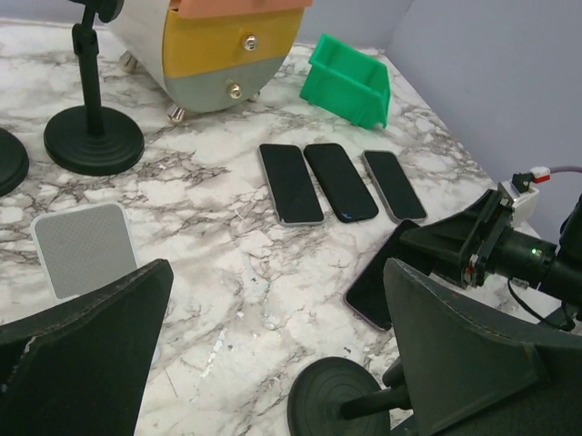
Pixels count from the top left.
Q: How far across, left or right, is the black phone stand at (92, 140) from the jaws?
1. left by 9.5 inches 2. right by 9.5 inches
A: 1
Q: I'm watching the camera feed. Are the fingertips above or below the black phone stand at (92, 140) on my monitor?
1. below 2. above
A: 1
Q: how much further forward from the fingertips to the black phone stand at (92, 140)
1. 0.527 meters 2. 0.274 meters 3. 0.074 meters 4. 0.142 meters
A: 2
